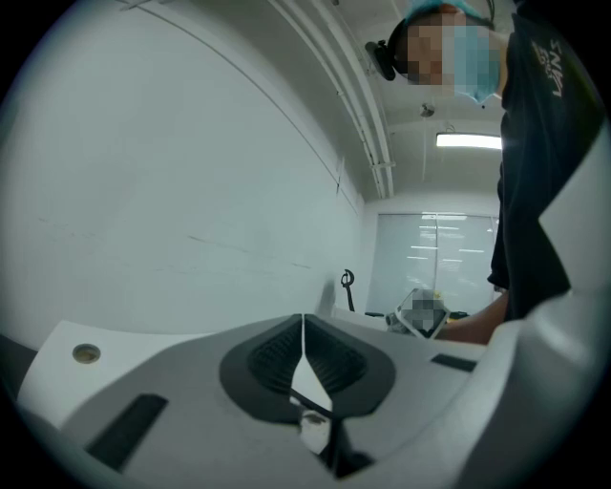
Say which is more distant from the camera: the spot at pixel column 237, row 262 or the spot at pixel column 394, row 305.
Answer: The spot at pixel column 394, row 305.
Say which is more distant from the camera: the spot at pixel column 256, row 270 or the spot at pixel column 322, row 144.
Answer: The spot at pixel column 322, row 144.
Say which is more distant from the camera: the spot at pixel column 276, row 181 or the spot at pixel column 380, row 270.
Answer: The spot at pixel column 380, row 270.
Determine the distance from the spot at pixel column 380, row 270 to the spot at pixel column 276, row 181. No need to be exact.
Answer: About 217 cm.
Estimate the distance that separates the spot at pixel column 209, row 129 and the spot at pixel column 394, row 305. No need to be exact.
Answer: I get 286 cm.
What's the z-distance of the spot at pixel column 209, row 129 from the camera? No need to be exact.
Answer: Approximately 52 cm.
